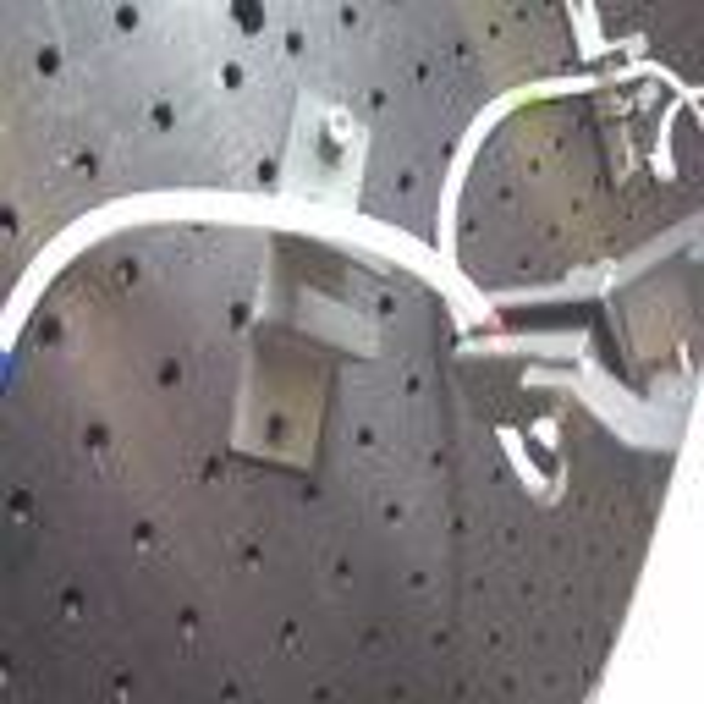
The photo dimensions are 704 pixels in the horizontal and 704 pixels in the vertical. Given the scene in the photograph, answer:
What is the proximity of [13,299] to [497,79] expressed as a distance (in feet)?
0.641

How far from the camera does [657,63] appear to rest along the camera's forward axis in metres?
0.328

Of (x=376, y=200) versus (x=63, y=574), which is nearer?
(x=63, y=574)

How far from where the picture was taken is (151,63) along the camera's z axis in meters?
0.147

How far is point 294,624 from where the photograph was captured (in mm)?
179

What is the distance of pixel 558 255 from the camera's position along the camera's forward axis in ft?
0.838

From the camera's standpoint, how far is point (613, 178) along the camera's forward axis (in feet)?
0.920

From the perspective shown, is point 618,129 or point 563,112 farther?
point 618,129

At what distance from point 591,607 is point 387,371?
6.79 inches

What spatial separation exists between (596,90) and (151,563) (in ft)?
0.863

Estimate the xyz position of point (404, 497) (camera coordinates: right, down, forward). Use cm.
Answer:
(1.7, 3.8, 20.3)

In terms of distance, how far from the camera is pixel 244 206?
127 mm

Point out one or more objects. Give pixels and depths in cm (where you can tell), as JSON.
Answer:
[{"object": "cable", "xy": [195, 206]}, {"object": "fixture", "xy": [294, 310], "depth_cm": 14.5}]

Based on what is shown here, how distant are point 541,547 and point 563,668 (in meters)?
0.060

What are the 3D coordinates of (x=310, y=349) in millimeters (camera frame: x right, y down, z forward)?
(-13, -2, 166)

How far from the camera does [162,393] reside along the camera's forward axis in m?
0.152

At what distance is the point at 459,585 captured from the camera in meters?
0.221

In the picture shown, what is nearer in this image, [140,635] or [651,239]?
[140,635]
